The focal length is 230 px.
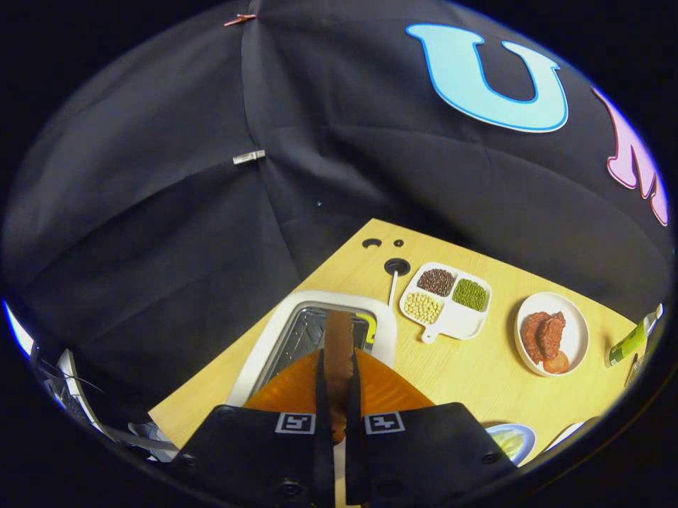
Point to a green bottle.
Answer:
[630, 344]

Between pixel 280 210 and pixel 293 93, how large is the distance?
17.44 inches

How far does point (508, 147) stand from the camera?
32.1 centimetres

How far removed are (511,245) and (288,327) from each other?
1.754ft

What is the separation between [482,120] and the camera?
316 mm

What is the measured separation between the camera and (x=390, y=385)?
92 mm

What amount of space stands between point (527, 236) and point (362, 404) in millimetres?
553

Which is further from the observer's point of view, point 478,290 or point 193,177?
point 193,177

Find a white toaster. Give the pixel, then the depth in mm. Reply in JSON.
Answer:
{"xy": [278, 331], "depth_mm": 194}

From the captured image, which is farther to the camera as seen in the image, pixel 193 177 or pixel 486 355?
pixel 193 177

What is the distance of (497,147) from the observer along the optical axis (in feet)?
1.107

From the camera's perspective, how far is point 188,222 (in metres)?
0.510

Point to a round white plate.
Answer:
[571,331]

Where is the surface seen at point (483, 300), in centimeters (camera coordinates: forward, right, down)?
(35.8, 26.5, 9.6)

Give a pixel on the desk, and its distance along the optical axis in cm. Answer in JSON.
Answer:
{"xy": [469, 367], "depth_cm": 27.7}

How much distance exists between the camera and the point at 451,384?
0.852 ft

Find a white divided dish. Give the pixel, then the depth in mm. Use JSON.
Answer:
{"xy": [448, 321], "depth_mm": 335}

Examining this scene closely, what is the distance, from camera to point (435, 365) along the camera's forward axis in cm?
29.3

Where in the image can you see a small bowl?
(513,441)

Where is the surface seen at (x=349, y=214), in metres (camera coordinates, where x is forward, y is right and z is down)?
(0.699, 0.031, -0.138)

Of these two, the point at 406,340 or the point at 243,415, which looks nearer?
the point at 243,415

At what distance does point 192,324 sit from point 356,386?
2.233 feet

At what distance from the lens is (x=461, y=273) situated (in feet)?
1.351
